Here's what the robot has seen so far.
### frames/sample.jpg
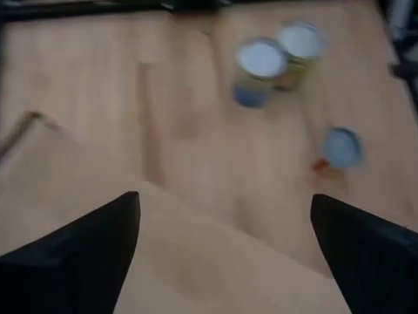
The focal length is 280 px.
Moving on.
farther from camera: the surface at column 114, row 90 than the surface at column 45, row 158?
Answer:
yes
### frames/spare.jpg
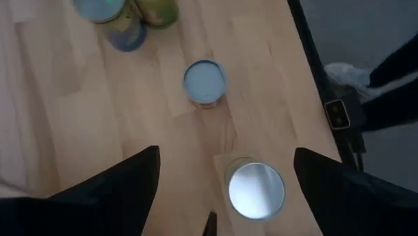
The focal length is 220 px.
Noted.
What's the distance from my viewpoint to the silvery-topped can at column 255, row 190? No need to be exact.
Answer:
approx. 26 cm
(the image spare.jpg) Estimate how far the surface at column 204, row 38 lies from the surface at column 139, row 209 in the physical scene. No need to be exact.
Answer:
approx. 34 cm
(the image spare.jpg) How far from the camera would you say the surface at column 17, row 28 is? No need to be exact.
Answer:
approx. 39 cm
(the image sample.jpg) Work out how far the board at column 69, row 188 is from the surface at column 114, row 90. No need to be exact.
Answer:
approx. 25 cm
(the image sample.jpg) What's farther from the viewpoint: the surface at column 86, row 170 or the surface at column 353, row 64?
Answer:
the surface at column 353, row 64
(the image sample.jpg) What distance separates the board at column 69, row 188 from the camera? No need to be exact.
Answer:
approx. 29 cm
